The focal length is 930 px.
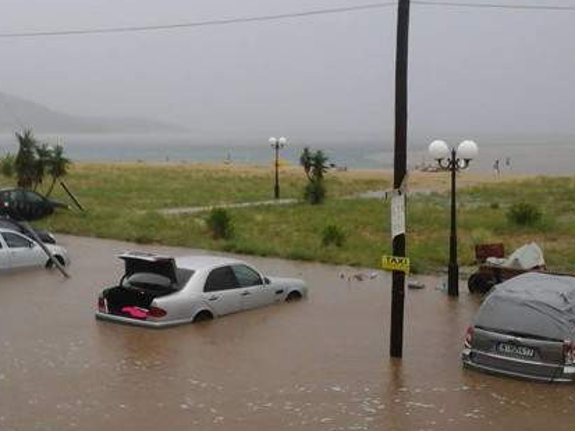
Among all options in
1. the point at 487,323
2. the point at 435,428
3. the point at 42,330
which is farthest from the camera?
the point at 42,330

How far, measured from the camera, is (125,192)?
164ft

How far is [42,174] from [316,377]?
28114 mm

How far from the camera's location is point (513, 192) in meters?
52.6

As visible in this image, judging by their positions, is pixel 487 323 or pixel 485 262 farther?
pixel 485 262

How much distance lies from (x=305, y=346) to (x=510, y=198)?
120 ft

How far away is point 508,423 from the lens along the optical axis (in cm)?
1024

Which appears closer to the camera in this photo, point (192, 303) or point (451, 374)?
point (451, 374)

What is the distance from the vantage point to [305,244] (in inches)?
1092

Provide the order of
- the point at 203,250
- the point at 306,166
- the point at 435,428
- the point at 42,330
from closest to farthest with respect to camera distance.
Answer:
the point at 435,428 → the point at 42,330 → the point at 203,250 → the point at 306,166

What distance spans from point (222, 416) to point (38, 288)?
9.46 metres

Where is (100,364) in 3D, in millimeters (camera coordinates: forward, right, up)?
(12194, -2461, -1978)

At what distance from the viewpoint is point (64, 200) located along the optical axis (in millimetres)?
43046

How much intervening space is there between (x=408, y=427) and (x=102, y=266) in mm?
13792

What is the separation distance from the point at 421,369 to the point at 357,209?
1069 inches

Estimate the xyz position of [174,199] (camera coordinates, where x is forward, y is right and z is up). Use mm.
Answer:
(45522, -5523, 784)

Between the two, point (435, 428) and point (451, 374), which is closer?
point (435, 428)

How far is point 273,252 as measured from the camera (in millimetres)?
25266

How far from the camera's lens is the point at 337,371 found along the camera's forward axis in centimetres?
1232

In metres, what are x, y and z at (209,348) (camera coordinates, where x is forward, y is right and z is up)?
(13.39, -1.12, -1.91)

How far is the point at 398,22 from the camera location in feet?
42.1

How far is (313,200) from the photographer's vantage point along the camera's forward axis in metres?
42.6

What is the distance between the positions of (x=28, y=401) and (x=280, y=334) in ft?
16.8
